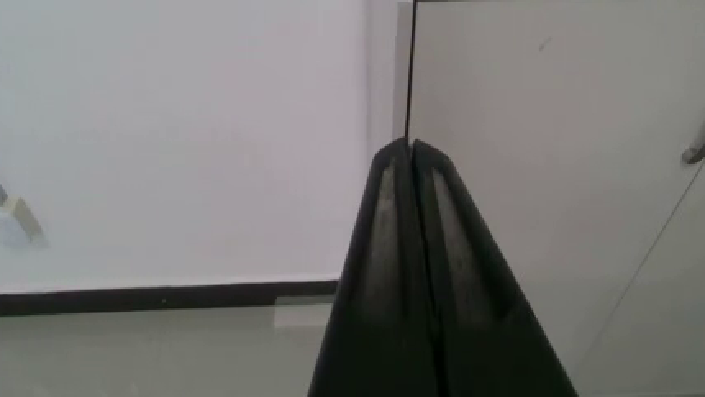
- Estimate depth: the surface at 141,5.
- 42.6 centimetres or so.
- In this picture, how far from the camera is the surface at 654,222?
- Maybe 34.0 centimetres.
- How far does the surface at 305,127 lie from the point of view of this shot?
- The camera is 51.4 centimetres from the surface at 305,127.
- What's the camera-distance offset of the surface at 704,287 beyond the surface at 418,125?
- It's 13.6 centimetres deeper.
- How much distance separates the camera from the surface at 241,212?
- Roughly 59.4 centimetres from the viewpoint.
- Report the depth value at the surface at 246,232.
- Approximately 61.7 centimetres.
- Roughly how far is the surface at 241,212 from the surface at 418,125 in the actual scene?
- The distance is about 36.7 centimetres.
